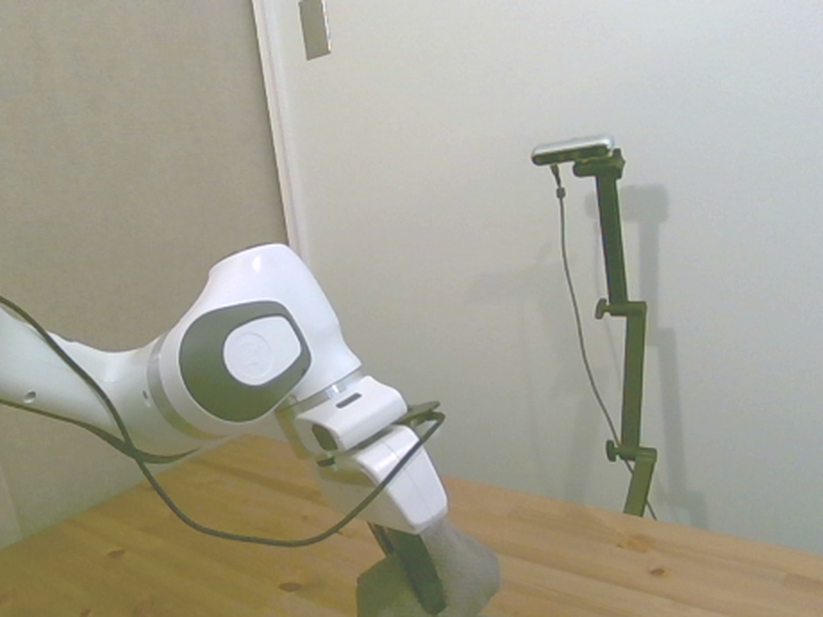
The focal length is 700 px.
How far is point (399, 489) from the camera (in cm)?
51.6
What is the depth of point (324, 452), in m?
0.562
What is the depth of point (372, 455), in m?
0.521
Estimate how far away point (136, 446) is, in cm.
57.1
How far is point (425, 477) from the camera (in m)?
0.524
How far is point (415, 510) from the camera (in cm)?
51.7
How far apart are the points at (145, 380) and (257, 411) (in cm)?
9.1
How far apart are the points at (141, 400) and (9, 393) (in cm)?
9.2
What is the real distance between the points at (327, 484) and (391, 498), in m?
0.157
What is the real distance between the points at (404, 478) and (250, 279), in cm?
19.5
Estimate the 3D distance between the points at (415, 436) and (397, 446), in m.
0.017
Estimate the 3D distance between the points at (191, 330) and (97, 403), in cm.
11.9
